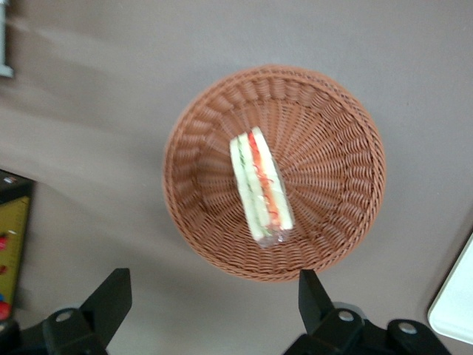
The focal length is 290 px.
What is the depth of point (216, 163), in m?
0.421
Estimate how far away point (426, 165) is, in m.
0.418
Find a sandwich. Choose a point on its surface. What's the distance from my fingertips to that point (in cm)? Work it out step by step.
Where the fingertips would meet: at (217, 273), depth ~ 16.3 cm
Sandwich: at (260, 188), depth ~ 33.5 cm
Forward = object depth - fingertip depth = 33.5 - 16.3 = 17.2 cm
Right of the fingertips ~ 3.8 cm
Down from the fingertips ~ -4.4 cm
Distance = sqrt(forward**2 + right**2 + down**2) = sqrt(17.2**2 + 3.8**2 + (-4.4)**2) = 18.2 cm
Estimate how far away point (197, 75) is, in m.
0.408
